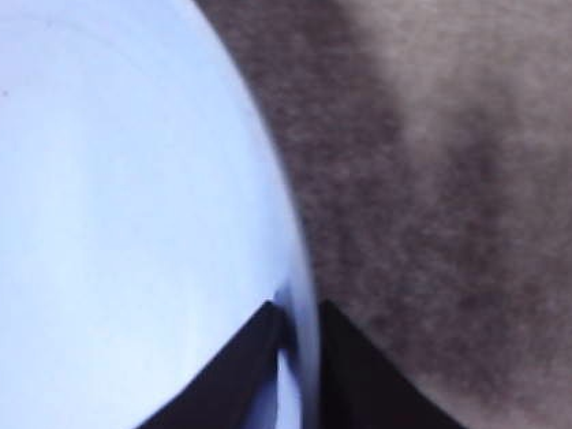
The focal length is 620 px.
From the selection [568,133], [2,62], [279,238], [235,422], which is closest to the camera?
[235,422]

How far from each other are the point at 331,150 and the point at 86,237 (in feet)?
0.196

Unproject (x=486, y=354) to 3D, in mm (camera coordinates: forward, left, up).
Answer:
(113, -36, -25)

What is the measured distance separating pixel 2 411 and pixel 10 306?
2.7cm

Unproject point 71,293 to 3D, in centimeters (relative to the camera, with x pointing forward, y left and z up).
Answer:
(14.5, 4.9, -1.8)

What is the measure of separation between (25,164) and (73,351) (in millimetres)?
45

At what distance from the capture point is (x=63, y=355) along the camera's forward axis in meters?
0.148

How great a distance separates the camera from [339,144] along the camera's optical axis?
12.1 cm

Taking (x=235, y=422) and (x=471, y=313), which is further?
(x=471, y=313)

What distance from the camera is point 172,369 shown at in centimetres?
13.4

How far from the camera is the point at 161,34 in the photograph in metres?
0.125

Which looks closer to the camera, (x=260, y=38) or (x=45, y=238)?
(x=260, y=38)

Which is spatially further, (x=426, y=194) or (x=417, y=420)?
(x=426, y=194)

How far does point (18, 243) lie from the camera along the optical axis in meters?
0.150

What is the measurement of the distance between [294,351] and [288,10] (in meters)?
0.066

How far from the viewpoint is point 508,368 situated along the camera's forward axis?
112 millimetres

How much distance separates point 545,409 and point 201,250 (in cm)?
7.0

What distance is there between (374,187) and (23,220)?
0.279ft

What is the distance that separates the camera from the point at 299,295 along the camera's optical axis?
0.113 m

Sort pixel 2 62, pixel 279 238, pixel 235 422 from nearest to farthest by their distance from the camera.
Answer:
pixel 235 422, pixel 279 238, pixel 2 62

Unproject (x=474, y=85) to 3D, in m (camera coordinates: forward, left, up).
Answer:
(0.107, -0.033, 0.023)

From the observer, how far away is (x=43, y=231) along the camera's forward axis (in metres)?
0.146

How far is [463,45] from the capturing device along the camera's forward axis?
0.352ft
